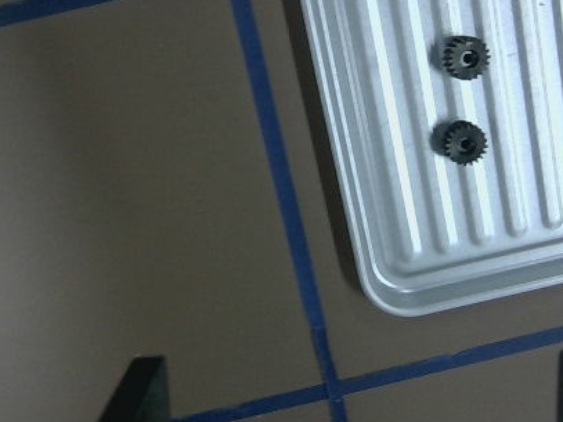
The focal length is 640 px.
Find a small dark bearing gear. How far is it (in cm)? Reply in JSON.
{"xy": [466, 54], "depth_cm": 32.5}
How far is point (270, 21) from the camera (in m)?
0.319
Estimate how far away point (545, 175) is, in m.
0.345
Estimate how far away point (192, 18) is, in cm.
31.7
